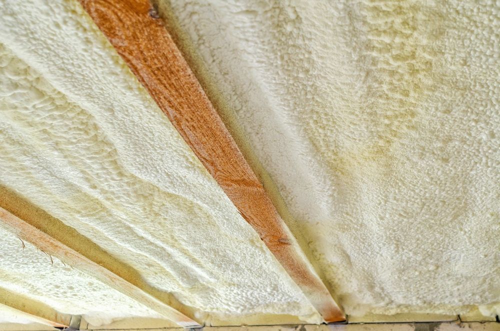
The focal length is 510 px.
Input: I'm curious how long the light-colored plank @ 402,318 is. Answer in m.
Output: I'd put the light-colored plank @ 402,318 at 0.420 m.
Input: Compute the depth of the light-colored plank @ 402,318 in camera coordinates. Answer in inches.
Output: 76.5 in from the camera.
